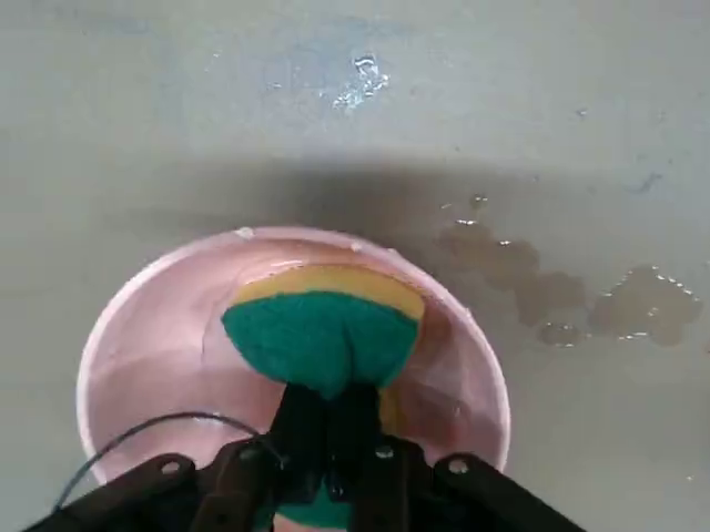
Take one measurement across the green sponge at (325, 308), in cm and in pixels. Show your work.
True size ≈ 4.0 cm
Edges: (299, 383), (341, 266)
Size in the image = √((341 − 299)² + (383 − 266)²) = 124 px
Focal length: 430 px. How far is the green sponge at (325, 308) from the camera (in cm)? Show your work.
Distance from the camera = focal length × true size / size in the image = 430 × 4.0 / 124 = 13.9 cm
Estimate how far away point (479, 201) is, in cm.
16.5
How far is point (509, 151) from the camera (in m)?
0.160
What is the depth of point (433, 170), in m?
0.163
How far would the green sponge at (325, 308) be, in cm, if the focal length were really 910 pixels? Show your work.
Distance from the camera = focal length × true size / size in the image = 910 × 4.0 / 124 = 29.4 cm
